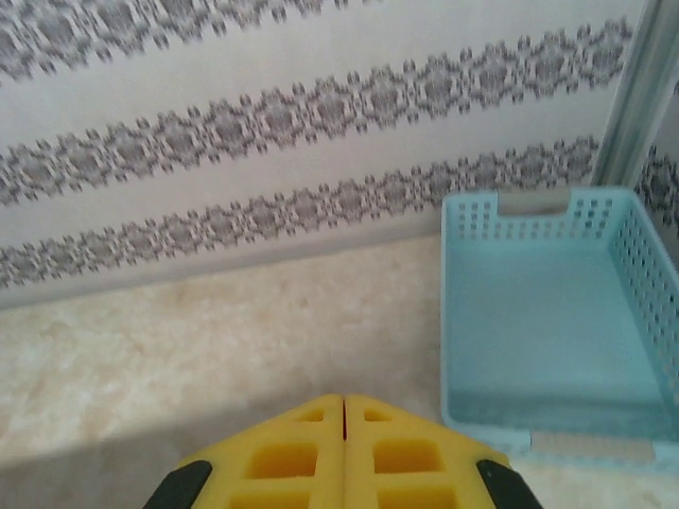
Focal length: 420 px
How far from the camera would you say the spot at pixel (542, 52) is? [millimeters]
432 millimeters.
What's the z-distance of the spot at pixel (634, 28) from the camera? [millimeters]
Looks like 420 millimeters.
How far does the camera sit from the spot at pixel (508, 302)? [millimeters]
I'd say 482 millimeters.
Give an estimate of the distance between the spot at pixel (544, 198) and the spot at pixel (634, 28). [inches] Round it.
The distance is about 7 inches.
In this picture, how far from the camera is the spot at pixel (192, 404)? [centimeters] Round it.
Roughly 47 centimeters from the viewpoint.
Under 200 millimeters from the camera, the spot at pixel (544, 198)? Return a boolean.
false
